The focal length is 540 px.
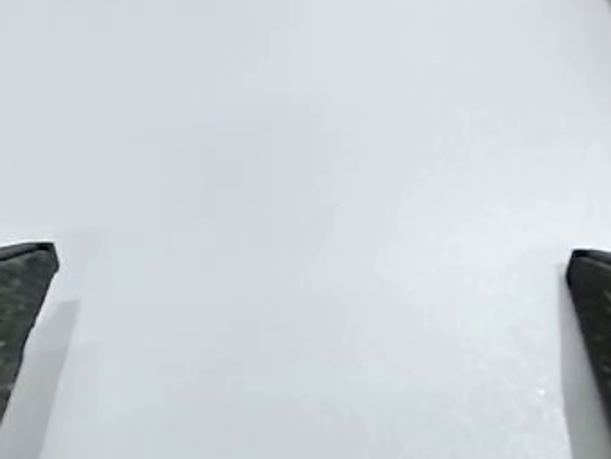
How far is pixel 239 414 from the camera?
3.79 inches

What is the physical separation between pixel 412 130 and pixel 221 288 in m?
0.054

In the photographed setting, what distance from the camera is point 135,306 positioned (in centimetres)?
11.0

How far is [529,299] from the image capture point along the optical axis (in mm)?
99

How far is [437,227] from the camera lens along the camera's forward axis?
0.108 m

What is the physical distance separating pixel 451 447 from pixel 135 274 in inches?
2.75

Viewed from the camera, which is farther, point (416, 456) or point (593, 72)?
point (593, 72)

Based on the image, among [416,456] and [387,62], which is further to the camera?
[387,62]

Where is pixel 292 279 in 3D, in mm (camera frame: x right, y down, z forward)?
(-3, 10, 106)

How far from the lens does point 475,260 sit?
104 mm

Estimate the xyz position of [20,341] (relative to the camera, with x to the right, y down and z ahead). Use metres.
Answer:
(-0.045, 0.018, 0.087)

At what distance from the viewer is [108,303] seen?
11.1cm

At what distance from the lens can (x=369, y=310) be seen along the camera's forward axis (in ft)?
0.333

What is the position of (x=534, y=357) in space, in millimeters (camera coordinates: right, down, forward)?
(40, 22, 93)

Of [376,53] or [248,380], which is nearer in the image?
[248,380]

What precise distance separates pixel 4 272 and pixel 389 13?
108 millimetres

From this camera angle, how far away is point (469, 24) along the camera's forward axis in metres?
0.135

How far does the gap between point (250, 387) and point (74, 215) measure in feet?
0.192

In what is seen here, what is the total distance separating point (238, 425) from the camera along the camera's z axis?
0.313 feet

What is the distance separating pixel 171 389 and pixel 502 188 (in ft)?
0.250
